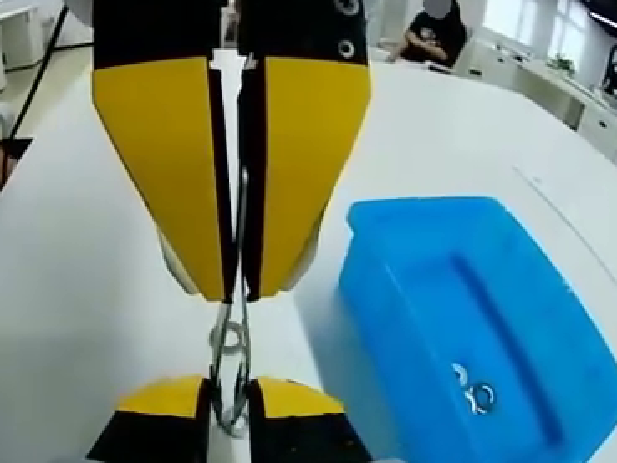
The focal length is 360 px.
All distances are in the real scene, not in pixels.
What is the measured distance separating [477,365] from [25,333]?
0.25 meters

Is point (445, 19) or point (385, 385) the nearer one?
point (385, 385)

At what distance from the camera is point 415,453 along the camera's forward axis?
127 millimetres

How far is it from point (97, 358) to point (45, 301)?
51 mm

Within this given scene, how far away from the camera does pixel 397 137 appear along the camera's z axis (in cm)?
39.9

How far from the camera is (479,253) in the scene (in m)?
0.23

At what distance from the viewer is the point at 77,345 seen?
141mm

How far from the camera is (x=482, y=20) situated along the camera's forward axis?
362.9cm

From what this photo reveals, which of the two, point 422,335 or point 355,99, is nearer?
point 355,99

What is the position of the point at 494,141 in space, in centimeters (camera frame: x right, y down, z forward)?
(29.1, -13.1, 47.9)

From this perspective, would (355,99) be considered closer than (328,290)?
Yes

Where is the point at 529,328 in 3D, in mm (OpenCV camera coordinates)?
(142, 60, 186)

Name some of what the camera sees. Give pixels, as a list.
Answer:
- thin metal tweezers (231, 341)

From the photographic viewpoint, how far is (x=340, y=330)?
18.5cm

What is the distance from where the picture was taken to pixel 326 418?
82mm

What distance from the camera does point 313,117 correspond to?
62mm

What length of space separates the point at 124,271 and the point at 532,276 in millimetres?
246

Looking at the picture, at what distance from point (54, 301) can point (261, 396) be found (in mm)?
141
